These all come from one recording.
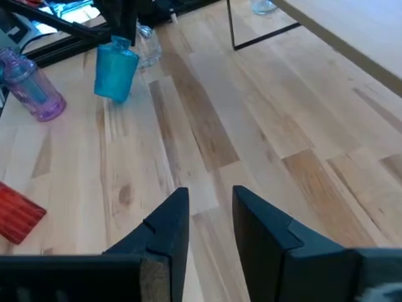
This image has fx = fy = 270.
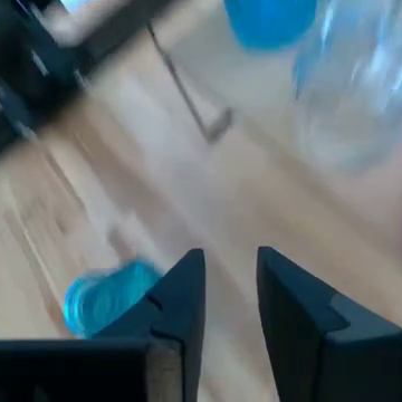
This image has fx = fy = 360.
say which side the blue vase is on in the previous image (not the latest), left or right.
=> left
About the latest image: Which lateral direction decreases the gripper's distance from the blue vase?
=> right
